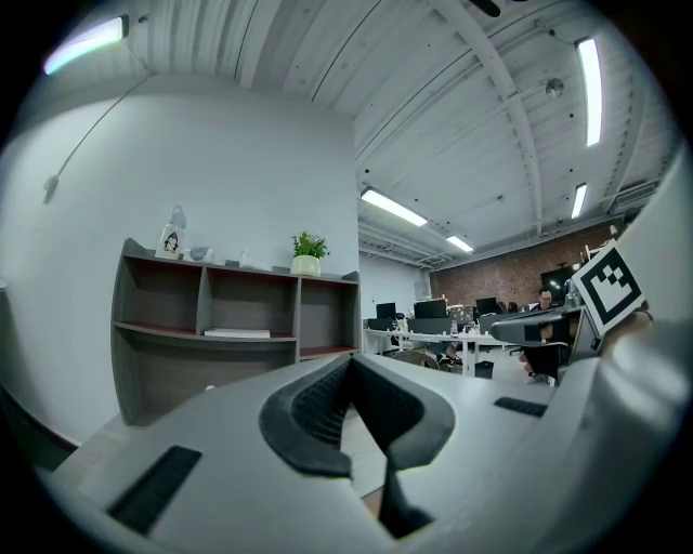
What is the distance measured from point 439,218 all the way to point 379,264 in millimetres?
2072

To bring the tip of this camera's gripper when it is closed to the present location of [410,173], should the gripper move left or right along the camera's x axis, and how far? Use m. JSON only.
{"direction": "right", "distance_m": 0.886}

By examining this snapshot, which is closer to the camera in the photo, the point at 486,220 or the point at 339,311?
the point at 339,311

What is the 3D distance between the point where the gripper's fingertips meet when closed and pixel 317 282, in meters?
0.533

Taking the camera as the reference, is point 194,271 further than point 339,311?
No

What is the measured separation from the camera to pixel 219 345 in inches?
18.43

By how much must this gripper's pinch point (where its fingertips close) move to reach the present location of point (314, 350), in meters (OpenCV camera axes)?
(-0.130, 0.236, 0.497)

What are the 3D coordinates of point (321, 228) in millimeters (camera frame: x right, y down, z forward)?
(-121, -237, 783)

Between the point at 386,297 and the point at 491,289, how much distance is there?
3.185m

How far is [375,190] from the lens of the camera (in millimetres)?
1732

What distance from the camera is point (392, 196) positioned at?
243.5 cm

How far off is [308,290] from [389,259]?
4435 mm

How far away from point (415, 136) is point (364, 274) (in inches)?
128.16

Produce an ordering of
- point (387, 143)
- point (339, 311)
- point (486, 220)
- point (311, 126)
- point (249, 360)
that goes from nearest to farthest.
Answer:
point (249, 360)
point (339, 311)
point (311, 126)
point (387, 143)
point (486, 220)

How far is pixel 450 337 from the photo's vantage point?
6.592ft

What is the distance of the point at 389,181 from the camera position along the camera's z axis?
6.946ft

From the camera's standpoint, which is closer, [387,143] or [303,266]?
[303,266]

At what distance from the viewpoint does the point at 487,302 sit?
3530mm

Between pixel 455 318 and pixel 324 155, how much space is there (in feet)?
8.507

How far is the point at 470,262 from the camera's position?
14.613 ft

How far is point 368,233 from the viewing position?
329.5 cm

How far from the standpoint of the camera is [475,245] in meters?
4.005

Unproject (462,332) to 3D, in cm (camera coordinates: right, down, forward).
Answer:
(165.9, 79.5, 196.7)

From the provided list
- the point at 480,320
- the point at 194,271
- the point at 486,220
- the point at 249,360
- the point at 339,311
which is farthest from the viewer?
the point at 486,220

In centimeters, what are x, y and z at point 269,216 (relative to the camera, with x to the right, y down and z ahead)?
(-33.6, -26.4, 65.9)

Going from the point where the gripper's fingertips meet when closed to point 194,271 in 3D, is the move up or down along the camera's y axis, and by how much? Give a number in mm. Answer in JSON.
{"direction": "up", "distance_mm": 72}

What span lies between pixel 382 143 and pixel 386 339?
13.746 ft
